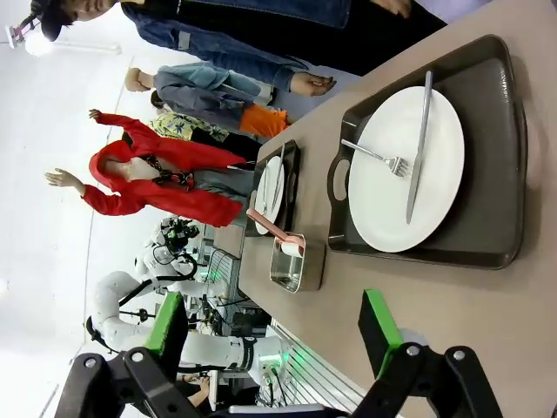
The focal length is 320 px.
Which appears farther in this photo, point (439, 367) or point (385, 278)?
point (385, 278)

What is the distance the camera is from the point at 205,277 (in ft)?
9.389

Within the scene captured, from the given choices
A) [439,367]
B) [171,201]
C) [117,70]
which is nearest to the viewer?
[439,367]

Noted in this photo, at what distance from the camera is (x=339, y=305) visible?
22.92 inches

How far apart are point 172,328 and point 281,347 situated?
1062 mm

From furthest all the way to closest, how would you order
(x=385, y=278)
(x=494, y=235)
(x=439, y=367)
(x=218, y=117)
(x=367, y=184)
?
(x=218, y=117) > (x=367, y=184) > (x=385, y=278) > (x=494, y=235) > (x=439, y=367)

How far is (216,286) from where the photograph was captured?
2189 mm

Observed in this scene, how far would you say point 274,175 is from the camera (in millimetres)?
1019

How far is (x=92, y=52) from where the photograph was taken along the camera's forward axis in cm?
408.4

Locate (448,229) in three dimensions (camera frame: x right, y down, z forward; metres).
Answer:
(0.223, 0.020, 0.376)

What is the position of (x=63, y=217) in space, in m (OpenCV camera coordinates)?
(-3.228, 0.047, 3.972)

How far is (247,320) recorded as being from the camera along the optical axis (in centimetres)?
217.3

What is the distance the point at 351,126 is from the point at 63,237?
478.1cm

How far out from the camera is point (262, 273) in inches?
39.90

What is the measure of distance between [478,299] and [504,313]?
0.136ft

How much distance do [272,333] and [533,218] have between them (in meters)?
1.089

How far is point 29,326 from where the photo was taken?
3.496m

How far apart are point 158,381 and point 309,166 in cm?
76.3

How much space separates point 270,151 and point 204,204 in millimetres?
665

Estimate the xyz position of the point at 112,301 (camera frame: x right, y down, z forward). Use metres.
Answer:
(-0.585, 0.307, 0.974)

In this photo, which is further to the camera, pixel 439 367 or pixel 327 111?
pixel 327 111

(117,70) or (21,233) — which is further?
(117,70)

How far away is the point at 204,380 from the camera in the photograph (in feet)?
6.778
